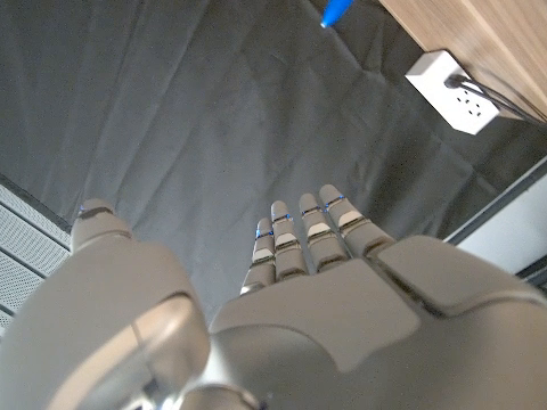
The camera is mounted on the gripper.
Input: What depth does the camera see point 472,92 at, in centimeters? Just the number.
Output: 40.6
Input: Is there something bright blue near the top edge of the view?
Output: Yes, part of a bright blue object shows at the top edge.
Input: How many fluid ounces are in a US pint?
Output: 16 fluid ounces
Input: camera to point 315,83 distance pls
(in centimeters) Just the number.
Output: 50.7
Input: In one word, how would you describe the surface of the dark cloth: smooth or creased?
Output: Creased
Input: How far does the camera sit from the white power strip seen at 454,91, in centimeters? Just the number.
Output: 44.6
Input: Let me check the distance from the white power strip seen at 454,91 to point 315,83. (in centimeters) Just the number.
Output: 22.9
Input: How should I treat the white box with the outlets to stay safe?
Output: Keep it dry and don't yank the cord.
